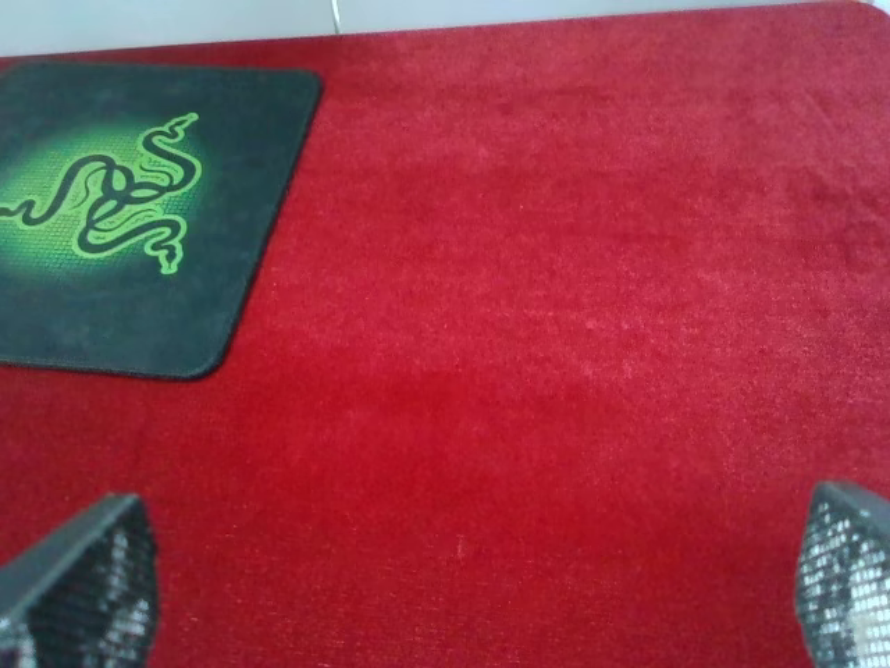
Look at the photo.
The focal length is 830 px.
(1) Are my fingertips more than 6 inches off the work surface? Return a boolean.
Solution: true
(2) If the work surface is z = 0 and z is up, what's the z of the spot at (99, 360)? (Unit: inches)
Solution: approx. 0.0 inches
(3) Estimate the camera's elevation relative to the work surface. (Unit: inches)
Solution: approx. 13.9 inches
